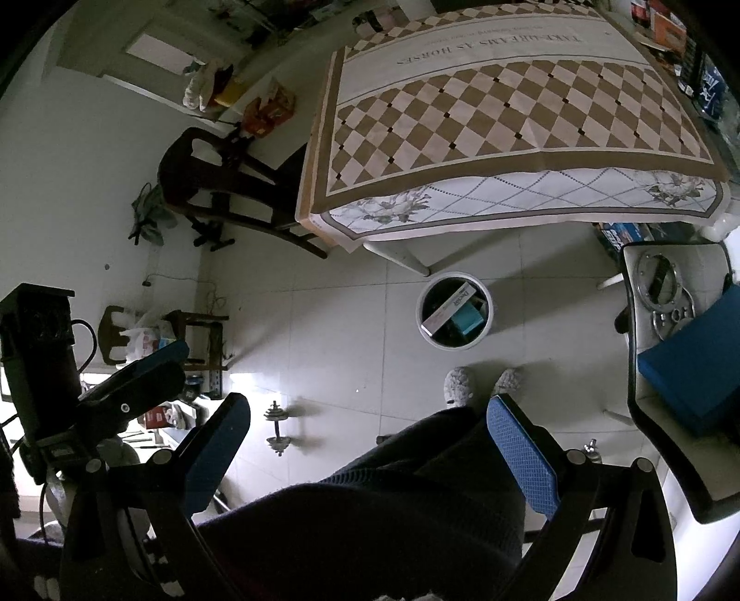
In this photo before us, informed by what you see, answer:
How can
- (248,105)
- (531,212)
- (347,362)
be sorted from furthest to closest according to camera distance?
(248,105) → (347,362) → (531,212)

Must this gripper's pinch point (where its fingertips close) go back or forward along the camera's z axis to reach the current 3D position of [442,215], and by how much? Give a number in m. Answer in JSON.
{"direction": "forward", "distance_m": 0.369}

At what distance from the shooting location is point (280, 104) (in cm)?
177.9

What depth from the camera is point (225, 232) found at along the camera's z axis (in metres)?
2.166

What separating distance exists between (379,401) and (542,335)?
76.8cm

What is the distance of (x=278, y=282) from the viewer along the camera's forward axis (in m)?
1.713

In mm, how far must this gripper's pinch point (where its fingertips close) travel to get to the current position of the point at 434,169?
431

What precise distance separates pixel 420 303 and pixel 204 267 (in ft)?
6.880

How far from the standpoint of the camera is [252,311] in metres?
1.824

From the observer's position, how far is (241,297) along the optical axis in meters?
1.914

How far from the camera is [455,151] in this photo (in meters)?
0.418

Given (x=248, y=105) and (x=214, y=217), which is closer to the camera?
(x=214, y=217)

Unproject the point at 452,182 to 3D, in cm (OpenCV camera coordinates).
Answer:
(13.8, -21.2, 41.1)

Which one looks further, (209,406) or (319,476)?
(209,406)

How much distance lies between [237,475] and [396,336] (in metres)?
1.716

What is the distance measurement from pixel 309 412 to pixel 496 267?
1182mm

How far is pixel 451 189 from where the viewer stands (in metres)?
0.421

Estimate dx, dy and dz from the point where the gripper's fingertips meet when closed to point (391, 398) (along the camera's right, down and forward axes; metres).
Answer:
(0.108, 0.344, 1.114)

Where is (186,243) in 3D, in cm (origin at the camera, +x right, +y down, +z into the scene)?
(-155.7, -61.1, 204.8)

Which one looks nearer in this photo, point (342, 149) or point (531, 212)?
point (531, 212)

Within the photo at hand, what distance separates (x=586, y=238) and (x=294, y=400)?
1662mm

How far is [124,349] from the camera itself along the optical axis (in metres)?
1.368

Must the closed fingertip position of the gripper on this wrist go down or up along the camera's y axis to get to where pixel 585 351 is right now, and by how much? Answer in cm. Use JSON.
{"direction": "down", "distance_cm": 10.6}

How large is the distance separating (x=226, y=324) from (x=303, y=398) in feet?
3.121

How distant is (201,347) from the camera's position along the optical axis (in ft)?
7.026

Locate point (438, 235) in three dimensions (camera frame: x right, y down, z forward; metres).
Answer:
(0.317, -0.349, 1.207)

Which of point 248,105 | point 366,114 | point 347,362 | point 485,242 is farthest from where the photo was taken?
point 248,105
